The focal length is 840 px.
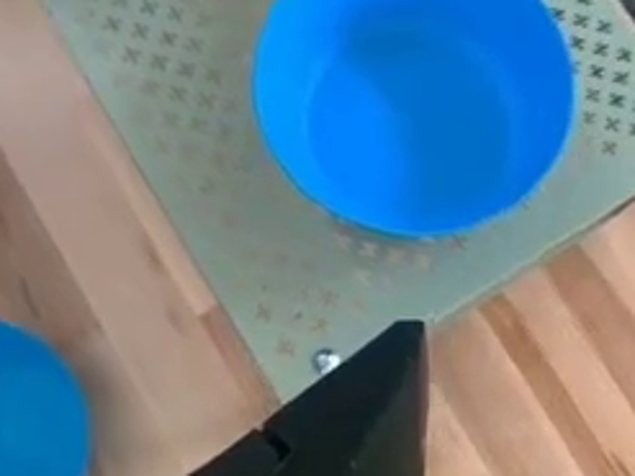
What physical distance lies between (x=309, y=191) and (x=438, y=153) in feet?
0.240

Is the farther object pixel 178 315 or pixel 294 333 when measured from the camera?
pixel 178 315

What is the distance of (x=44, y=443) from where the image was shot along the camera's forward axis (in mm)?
456

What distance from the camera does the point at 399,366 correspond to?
88 mm

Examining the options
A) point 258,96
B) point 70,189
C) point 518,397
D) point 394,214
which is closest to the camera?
point 258,96

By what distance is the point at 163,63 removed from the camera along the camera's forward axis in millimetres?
361

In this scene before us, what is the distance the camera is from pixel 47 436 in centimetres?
45.7

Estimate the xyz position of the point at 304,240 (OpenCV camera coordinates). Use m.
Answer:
(-0.003, 0.001, 0.344)

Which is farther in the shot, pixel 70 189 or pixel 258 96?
pixel 70 189

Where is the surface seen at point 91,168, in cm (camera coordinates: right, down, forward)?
(-12.2, -3.9, 49.6)

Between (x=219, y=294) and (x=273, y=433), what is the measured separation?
0.267 metres

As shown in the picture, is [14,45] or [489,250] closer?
[489,250]

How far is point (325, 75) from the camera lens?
1.166 feet

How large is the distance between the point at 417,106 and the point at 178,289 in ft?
0.630

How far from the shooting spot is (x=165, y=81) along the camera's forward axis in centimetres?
35.9

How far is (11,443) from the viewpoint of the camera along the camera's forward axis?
18.08 inches

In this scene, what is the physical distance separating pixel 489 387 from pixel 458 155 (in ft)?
0.557

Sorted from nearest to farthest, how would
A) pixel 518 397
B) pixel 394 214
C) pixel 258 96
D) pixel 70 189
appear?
1. pixel 258 96
2. pixel 394 214
3. pixel 518 397
4. pixel 70 189

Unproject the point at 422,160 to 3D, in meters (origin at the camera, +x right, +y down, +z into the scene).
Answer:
(0.045, -0.033, 0.348)

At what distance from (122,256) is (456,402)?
0.659ft

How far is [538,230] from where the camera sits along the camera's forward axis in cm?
34.1

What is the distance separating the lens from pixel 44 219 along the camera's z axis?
491 millimetres

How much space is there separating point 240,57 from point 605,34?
0.531 feet
